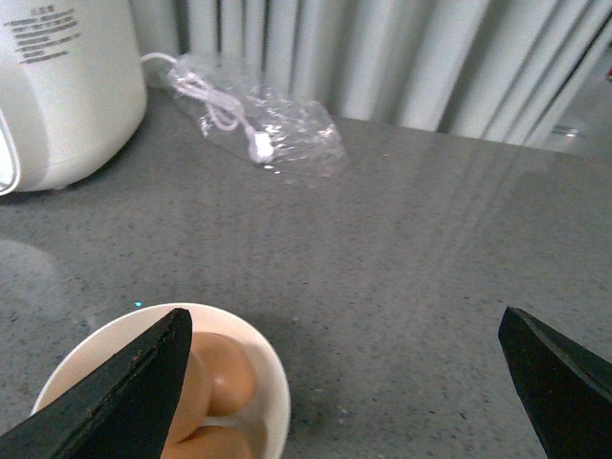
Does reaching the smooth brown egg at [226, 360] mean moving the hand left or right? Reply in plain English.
The lateral correction needed for the smooth brown egg at [226, 360] is to the left.
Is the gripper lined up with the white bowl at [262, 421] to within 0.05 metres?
No
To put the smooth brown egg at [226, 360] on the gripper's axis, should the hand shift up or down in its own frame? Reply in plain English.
To aim directly at the smooth brown egg at [226, 360], the end effector must shift, in its own frame, down.
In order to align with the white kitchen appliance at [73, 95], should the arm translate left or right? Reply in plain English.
To bring the tool in line with the white kitchen appliance at [73, 95], nudge it left.
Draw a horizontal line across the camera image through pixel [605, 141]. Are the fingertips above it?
No.
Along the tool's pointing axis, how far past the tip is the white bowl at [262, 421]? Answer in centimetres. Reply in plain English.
To be level with the white bowl at [262, 421], the gripper must still advance 4.8 centimetres.
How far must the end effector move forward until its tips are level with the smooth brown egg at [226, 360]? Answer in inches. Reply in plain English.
Ignoring sideways offset, the smooth brown egg at [226, 360] is ahead of the fingertips along the gripper's axis by 2.7 inches.
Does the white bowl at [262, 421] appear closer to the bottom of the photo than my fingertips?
Yes.
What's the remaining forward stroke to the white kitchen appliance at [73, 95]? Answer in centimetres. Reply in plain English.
For the fingertips to be even with the white kitchen appliance at [73, 95], the arm must advance 22.4 centimetres.
